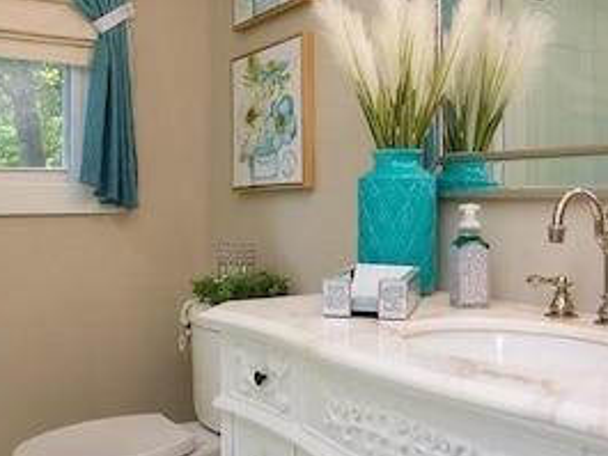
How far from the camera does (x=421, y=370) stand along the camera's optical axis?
2.76 ft

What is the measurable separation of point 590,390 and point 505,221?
71 cm

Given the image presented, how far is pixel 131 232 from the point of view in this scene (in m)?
2.33

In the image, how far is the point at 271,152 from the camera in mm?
2051

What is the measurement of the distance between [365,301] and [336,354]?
0.28m

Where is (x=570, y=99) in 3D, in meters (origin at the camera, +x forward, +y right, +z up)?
(1.29, 0.50, 0.24)

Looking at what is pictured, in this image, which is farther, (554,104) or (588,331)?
(554,104)

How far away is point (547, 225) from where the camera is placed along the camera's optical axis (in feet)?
4.27

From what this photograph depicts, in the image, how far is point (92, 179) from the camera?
219 centimetres

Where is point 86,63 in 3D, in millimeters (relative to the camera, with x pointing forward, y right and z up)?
(2245, -708, 536)

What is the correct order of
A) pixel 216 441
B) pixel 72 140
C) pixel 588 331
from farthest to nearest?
1. pixel 72 140
2. pixel 216 441
3. pixel 588 331

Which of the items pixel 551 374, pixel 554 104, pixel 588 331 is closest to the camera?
pixel 551 374

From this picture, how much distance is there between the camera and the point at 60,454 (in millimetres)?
1707

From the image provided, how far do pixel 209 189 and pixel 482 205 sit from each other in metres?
1.25

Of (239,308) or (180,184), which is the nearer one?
(239,308)

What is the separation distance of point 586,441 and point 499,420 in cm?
10

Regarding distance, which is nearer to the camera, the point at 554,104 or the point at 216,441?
the point at 554,104

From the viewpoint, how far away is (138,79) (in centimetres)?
233

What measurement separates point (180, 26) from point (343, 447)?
1802 mm

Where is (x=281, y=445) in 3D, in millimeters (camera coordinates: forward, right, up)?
(1192, -40, -377)

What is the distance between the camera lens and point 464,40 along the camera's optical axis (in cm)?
139

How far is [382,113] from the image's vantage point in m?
1.42

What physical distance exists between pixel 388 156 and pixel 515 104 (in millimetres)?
273
